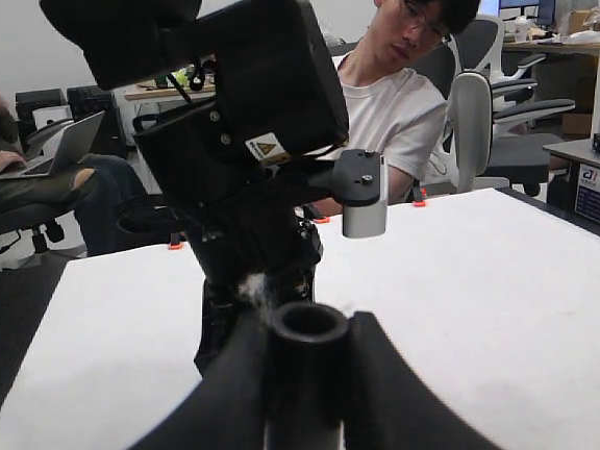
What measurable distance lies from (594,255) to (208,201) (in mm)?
466

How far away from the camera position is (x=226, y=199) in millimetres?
231

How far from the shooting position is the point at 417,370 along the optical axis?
1.261ft

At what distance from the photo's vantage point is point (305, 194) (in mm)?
232

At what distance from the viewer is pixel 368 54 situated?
952 millimetres

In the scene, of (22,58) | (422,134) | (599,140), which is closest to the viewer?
(599,140)

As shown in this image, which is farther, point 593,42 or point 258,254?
point 593,42

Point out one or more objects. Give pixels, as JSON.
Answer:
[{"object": "sleeve", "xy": [306, 391]}]

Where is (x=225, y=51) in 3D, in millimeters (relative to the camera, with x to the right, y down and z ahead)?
(-31, -72, 209)

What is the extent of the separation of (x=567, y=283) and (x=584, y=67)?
3.160 metres

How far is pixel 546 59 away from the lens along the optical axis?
3166mm

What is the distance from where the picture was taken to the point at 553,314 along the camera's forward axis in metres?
0.439

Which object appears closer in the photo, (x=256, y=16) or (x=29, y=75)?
(x=256, y=16)

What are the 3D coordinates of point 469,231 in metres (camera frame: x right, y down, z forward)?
(0.209, 0.008, 0.622)

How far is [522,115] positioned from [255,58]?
1.674 meters

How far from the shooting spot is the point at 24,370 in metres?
0.432

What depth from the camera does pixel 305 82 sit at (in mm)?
210

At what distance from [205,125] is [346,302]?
0.305 m
